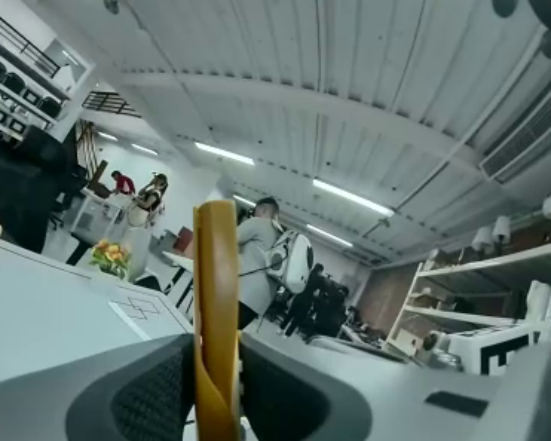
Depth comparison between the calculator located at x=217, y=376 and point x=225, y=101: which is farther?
Point x=225, y=101 is deeper.
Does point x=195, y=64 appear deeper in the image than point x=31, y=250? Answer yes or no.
Yes
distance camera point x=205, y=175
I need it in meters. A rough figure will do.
I'd say 5.0 meters.
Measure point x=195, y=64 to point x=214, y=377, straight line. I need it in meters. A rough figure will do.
Around 3.2 meters, point to point.
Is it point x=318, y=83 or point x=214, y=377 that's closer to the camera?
That's point x=214, y=377.
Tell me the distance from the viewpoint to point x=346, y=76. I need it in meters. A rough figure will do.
Roughly 2.0 meters.
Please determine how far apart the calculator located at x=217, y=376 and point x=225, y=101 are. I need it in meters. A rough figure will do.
I get 3.5 meters.
